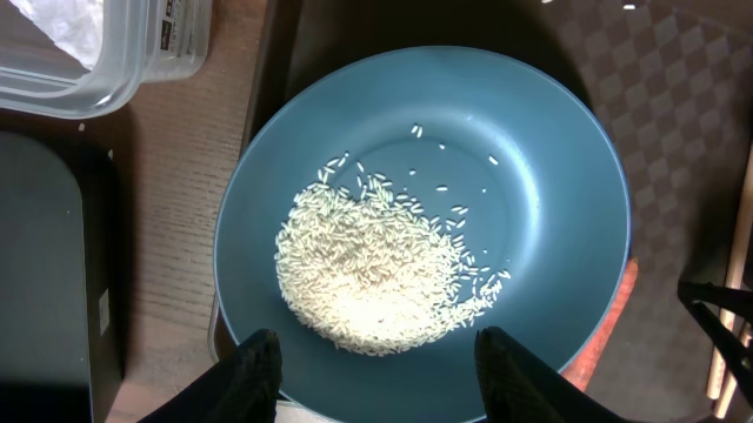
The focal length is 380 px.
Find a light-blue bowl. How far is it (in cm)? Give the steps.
Location: (490, 107)
Endpoints: (215, 235), (628, 235)
Size in the image = 628 − 215 = 413 px
Real size ≈ 19.9 cm
Distance = focal length × real size / size in the image = 380 × 19.9 / 413 = 18.3 cm
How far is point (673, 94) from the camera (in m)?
0.219
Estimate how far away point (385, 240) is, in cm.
22.2
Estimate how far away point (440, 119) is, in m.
0.204
